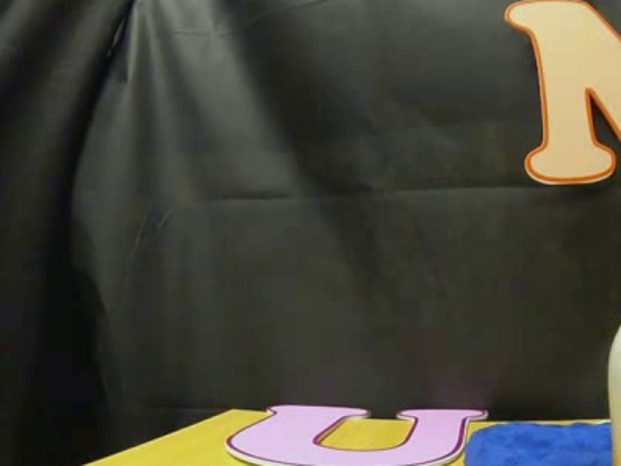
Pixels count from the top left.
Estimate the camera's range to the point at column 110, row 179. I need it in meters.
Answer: 0.954 meters from the camera.
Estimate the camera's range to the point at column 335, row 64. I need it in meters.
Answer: 0.867 meters from the camera.
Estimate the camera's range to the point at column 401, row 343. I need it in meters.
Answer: 0.756 meters from the camera.
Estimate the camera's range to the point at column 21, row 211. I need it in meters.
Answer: 0.805 meters from the camera.
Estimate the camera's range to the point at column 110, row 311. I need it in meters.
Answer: 0.916 meters from the camera.
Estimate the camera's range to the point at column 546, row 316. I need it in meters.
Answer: 0.659 meters from the camera.
